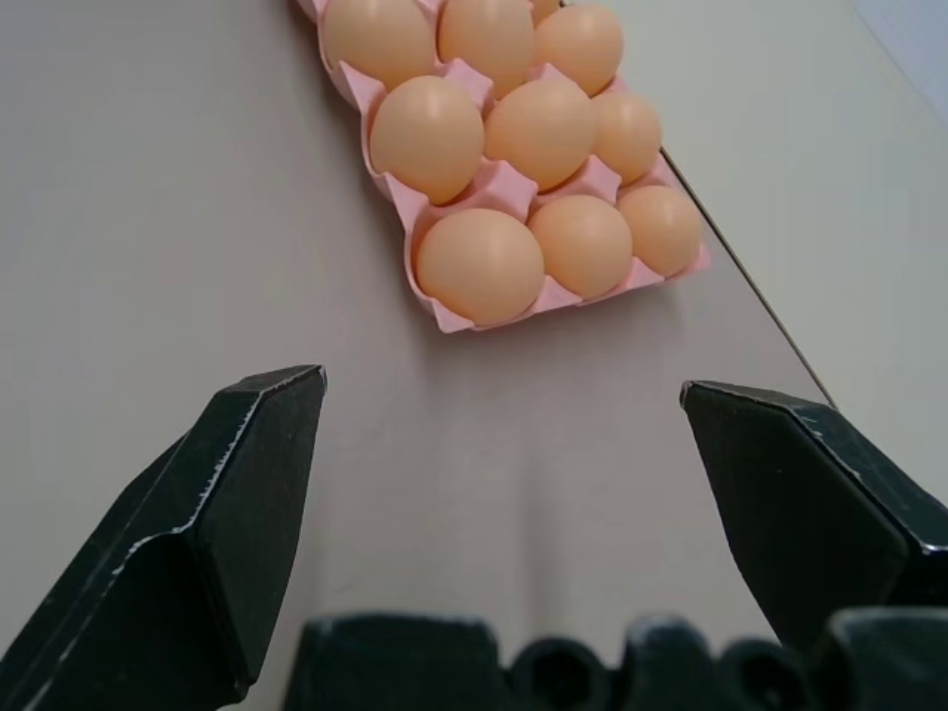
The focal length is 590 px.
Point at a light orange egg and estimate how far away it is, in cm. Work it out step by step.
Pixel: (662, 218)
Opposite edges: (651, 187), (679, 269)
Apparent span = √((679 − 651)² + (269 − 187)²) = 87 px
True span ≈ 3.5 cm
Depth = focal length × true span / apparent span = 590 × 3.5 / 87 = 23.7 cm
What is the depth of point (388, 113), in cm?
19.1
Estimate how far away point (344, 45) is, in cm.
20.1
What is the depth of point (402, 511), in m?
0.175
